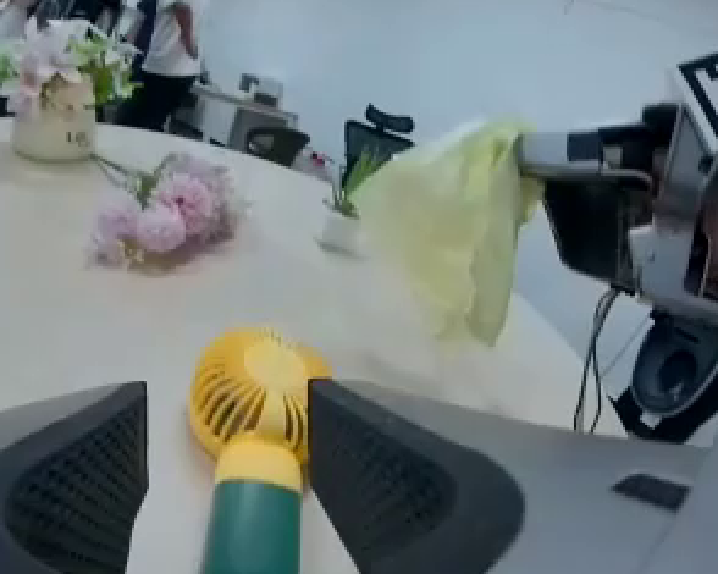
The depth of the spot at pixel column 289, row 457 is 16 cm.
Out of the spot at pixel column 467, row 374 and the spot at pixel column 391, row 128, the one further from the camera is the spot at pixel column 391, row 128.
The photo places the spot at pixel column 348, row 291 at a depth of 41 cm.
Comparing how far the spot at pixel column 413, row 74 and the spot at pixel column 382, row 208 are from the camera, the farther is the spot at pixel column 413, row 74.
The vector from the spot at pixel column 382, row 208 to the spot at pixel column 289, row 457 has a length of 20 cm.
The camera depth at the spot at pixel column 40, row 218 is 26 cm.
